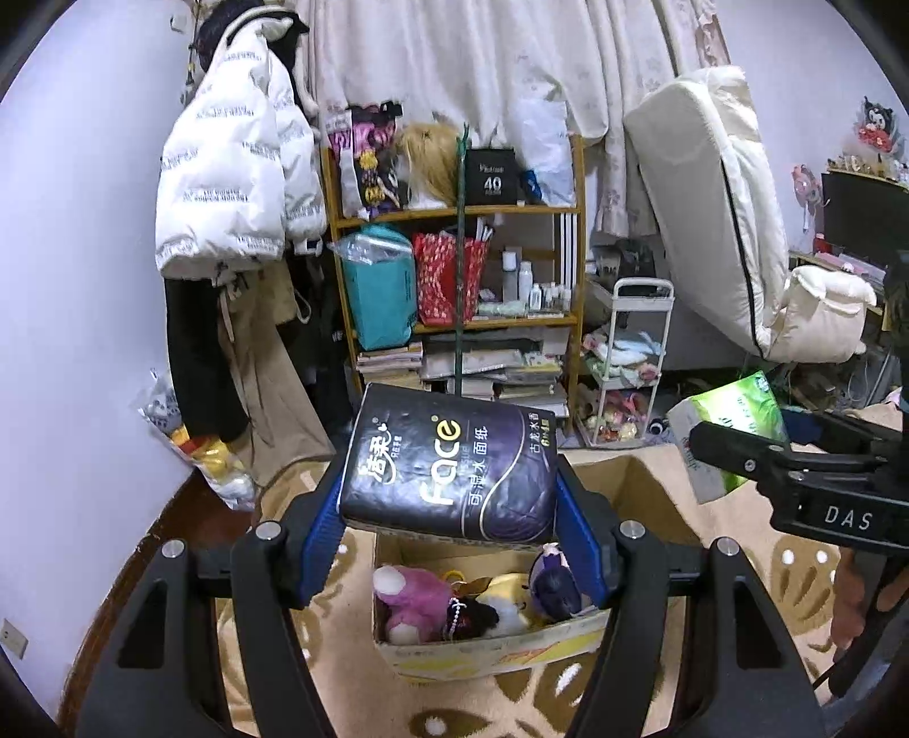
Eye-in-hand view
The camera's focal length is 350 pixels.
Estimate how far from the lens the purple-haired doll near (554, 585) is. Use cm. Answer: 18.5
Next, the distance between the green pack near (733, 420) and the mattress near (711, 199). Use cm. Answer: 79.0
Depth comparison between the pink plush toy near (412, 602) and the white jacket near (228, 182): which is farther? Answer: white jacket
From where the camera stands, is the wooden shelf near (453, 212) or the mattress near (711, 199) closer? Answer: mattress
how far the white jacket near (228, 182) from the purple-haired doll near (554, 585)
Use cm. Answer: 75.2
